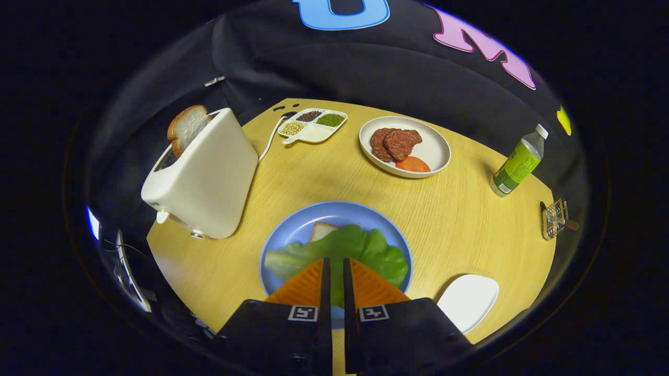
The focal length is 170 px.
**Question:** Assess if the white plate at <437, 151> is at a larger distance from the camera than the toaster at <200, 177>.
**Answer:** yes

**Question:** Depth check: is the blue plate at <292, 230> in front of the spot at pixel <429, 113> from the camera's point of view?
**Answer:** yes

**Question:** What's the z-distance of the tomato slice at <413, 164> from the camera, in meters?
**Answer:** Somewhere near 0.31 m.

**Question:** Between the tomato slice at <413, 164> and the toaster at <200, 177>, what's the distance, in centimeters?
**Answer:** About 36 cm apart.

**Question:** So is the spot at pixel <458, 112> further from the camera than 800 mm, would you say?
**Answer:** no

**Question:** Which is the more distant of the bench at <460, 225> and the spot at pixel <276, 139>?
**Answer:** The spot at pixel <276, 139>.

